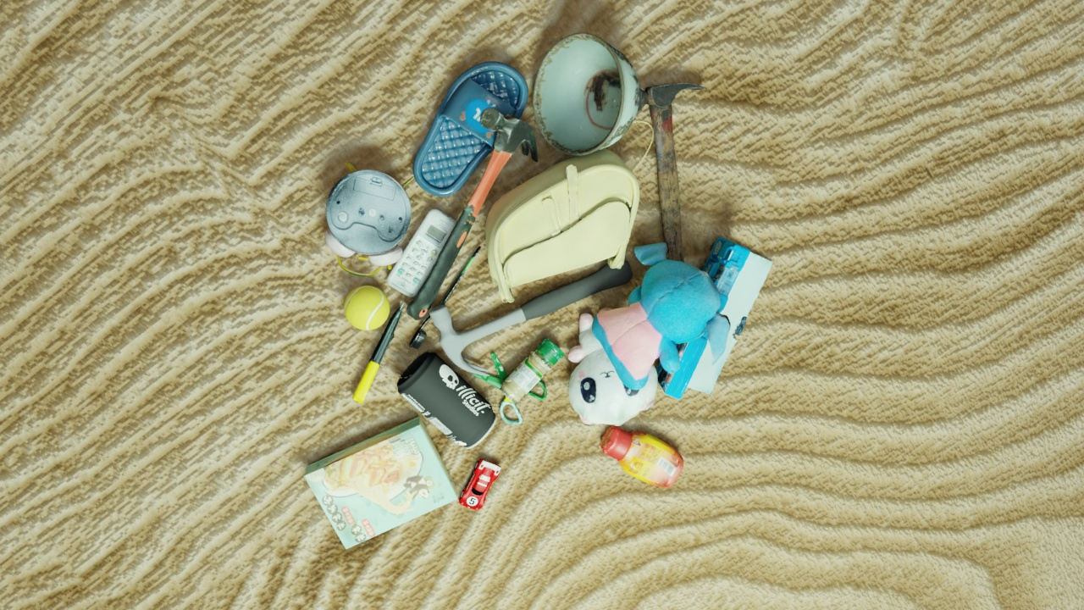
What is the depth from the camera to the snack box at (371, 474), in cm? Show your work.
Edge pixels: (322, 509), (439, 456)
Physical size across the line of sight: about 20.1 cm
Size in pixels = sqrt((439 - 322)^2 + (509 - 456)^2) = 128 px
Focal length: about 780 px
Distance = focal length * physical size / size in pixels = 780 * 20.1 / 128 = 122.5 cm
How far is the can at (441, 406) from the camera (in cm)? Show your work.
Edge pixels: (408, 366), (486, 437)
Physical size across the line of sight: about 15.9 cm
Size in pixels = sqrt((486 - 408)^2 + (437 - 366)^2) = 105 px
Distance = focal length * physical size / size in pixels = 780 * 15.9 / 105 = 118.1 cm
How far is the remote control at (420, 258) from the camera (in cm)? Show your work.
Edge pixels: (446, 214), (397, 291)
Physical size across the line of sight: about 13.4 cm
Size in pixels = sqrt((446 - 397)^2 + (291 - 214)^2) = 91 px
Distance = focal length * physical size / size in pixels = 780 * 13.4 / 91 = 114.9 cm
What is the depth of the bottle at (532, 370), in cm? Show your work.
Edge pixels: (557, 345), (505, 399)
Physical size across the line of sight: about 11.5 cm
Size in pixels = sqrt((557 - 505)^2 + (399 - 345)^2) = 75 px
Distance = focal length * physical size / size in pixels = 780 * 11.5 / 75 = 119.6 cm
